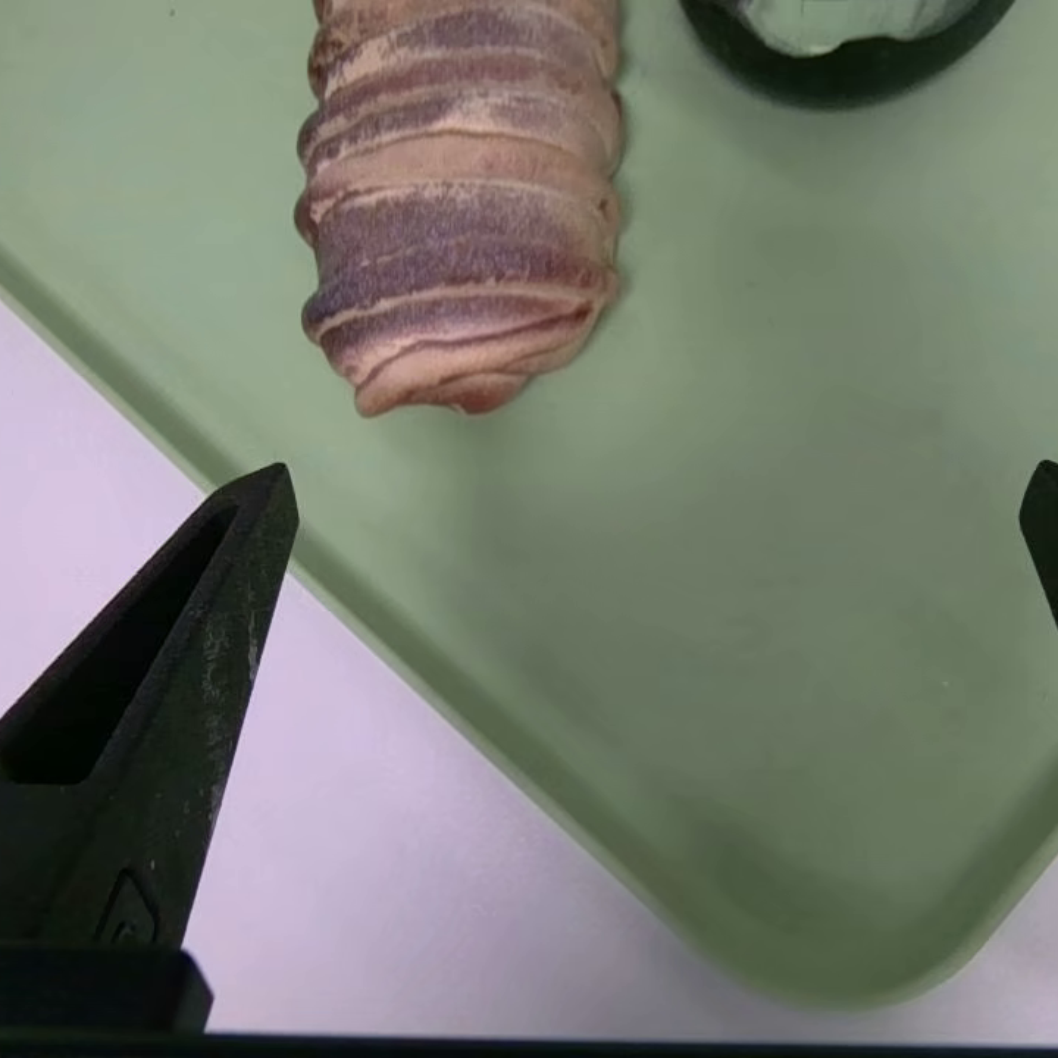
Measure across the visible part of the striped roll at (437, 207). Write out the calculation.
Physical span ≈ 6.6 cm
Opposite edges: (297, 207), (619, 207)
Span in pixels = 619 - 297 = 322 px
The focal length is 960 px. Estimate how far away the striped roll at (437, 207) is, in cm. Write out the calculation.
Depth = focal length * physical span / span in pixels = 960 * 6.6 / 322 = 19.7 cm
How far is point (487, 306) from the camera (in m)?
0.182
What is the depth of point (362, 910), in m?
0.205
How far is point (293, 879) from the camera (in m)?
0.210
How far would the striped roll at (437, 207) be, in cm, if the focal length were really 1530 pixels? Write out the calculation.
Depth = focal length * physical span / span in pixels = 1530 * 6.6 / 322 = 31.4 cm
